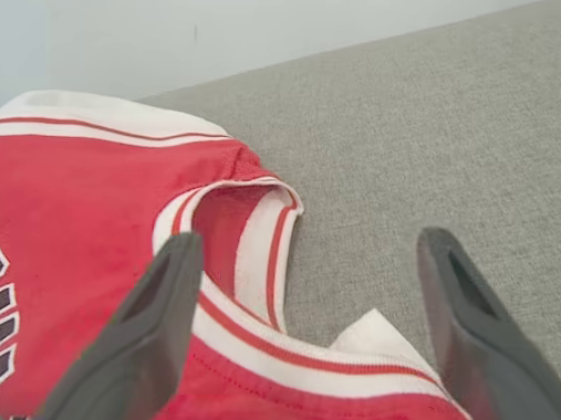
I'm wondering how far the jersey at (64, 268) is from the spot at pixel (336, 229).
around 12.0 cm

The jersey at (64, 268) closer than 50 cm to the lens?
yes

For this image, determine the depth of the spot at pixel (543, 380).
around 7.1 cm

